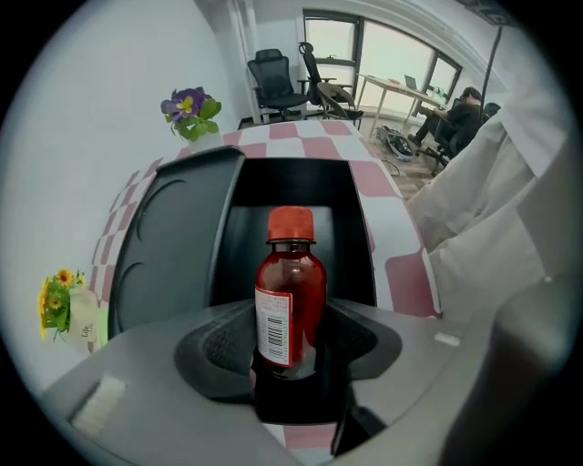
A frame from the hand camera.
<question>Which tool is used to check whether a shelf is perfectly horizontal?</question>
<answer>A spirit level</answer>
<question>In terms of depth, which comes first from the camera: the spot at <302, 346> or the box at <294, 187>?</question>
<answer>the spot at <302, 346></answer>
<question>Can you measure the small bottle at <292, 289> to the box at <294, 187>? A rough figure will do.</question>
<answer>14 cm</answer>
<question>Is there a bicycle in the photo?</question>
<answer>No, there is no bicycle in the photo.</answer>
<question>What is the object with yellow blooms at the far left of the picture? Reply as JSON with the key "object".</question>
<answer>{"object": "potted flowers"}</answer>
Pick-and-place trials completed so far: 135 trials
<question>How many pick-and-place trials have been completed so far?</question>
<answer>135 pick-and-place trials have been completed so far.</answer>
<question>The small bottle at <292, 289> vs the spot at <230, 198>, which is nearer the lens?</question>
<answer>the small bottle at <292, 289></answer>
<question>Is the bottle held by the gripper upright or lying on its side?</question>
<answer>Upright</answer>
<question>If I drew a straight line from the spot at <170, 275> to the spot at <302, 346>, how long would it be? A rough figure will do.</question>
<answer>11 cm</answer>
